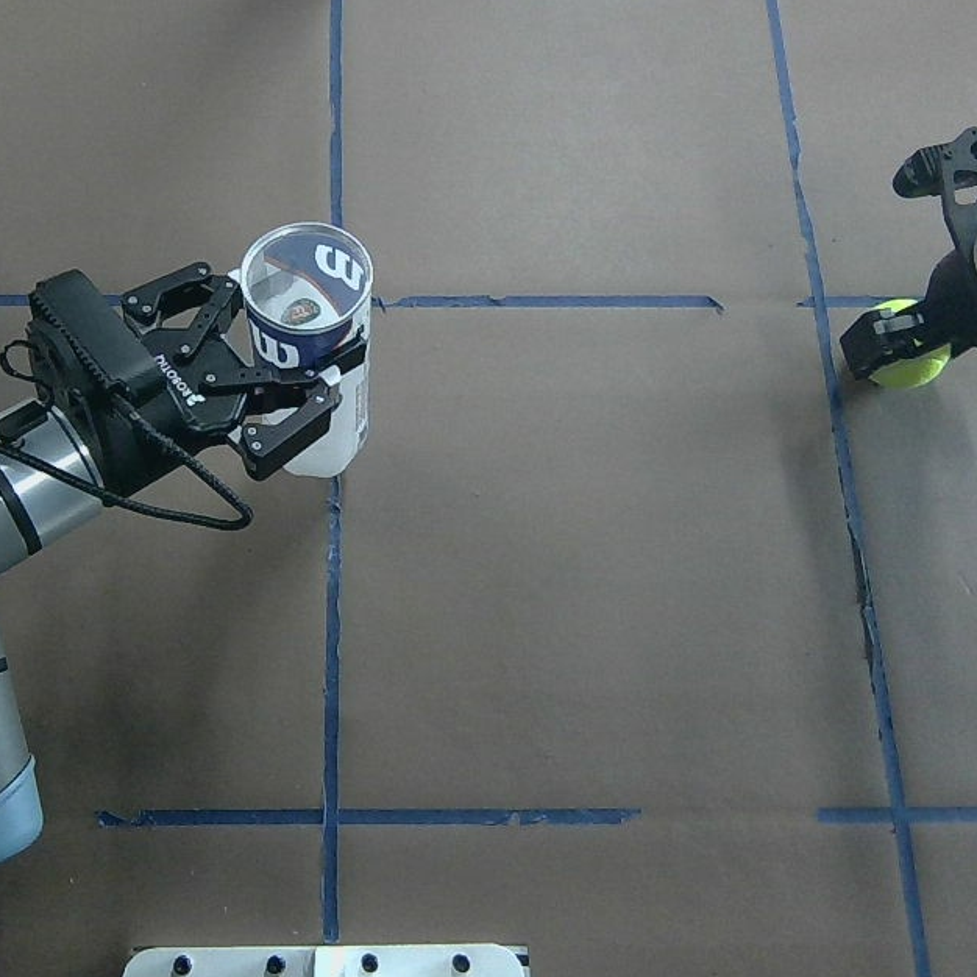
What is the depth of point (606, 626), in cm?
80.3
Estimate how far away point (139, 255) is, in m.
0.910
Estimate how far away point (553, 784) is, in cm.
76.4
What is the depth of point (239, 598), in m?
0.813
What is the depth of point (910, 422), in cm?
86.0
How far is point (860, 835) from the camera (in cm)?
75.6
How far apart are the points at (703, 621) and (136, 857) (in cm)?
43.7
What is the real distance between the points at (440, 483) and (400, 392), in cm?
8.1
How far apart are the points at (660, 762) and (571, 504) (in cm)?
19.6
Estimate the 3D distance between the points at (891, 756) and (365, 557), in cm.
39.9
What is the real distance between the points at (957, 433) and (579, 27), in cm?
47.8
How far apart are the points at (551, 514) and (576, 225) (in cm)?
26.0
